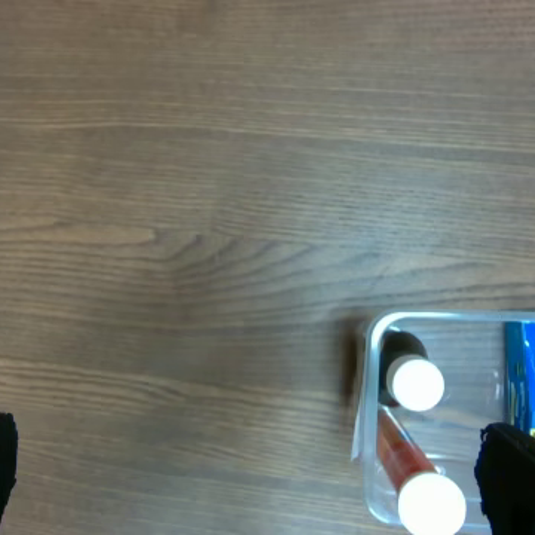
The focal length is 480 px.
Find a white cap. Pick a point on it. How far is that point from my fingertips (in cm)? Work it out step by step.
Where the fingertips would meet: pixel (241, 440), depth: about 9.5 cm
White cap: pixel (433, 507), depth: about 25.0 cm
Forward = object depth - fingertip depth = 25.0 - 9.5 = 15.5 cm
Right of the fingertips: about 9.8 cm
Down from the fingertips: about 9.0 cm
Distance = sqrt(forward^2 + right^2 + down^2) = sqrt(15.5^2 + 9.8^2 + 9.0^2) = 20.4 cm
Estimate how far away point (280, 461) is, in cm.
39.1
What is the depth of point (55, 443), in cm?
40.2
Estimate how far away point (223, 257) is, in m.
0.402
